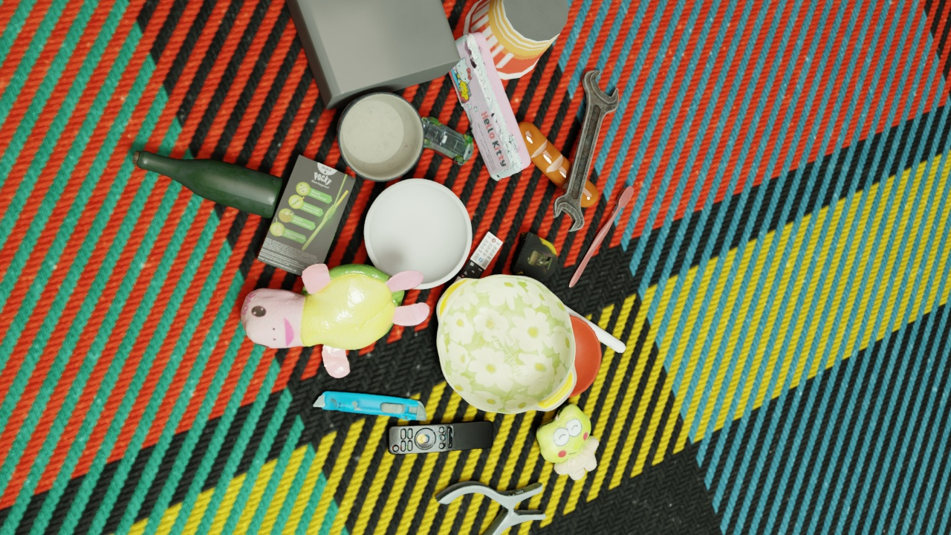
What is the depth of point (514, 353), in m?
0.920
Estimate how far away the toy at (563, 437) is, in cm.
101.1
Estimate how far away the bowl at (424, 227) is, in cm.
94.0
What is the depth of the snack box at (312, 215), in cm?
90.3
